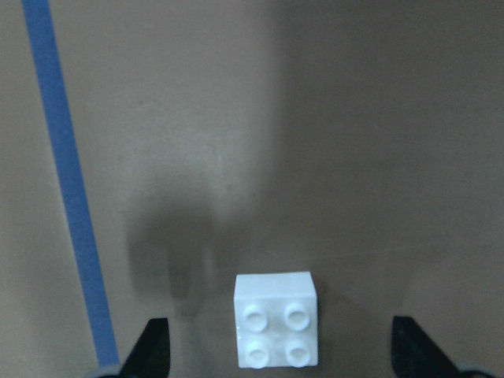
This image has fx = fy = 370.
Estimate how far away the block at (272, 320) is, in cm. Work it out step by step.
Actual span ≈ 3.1 cm
Edge pixels: (235, 322), (316, 319)
Apparent span = √((316 − 235)² + (322 − 319)²) = 81 px
Distance from the camera = focal length × actual span / apparent span = 370 × 3.1 / 81 = 14.2 cm
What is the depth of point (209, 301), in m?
0.16
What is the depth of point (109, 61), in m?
0.13
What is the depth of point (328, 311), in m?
0.16
